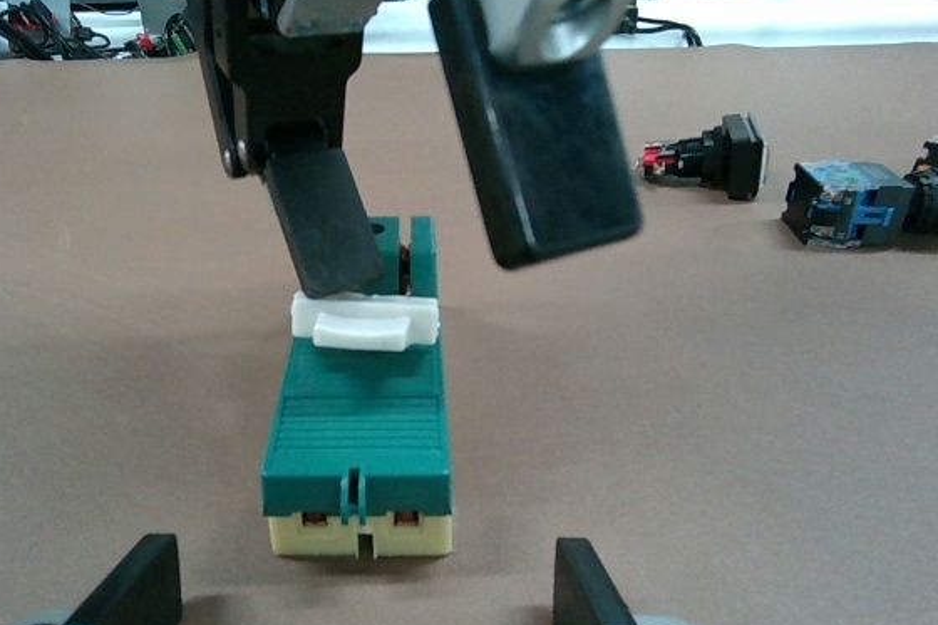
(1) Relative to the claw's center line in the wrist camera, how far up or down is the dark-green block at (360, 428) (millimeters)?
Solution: up by 40 mm
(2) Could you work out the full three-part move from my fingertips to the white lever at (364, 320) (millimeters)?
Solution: left by 1 mm, up by 65 mm, forward by 9 mm
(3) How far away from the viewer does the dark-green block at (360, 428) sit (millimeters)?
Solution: 156 mm
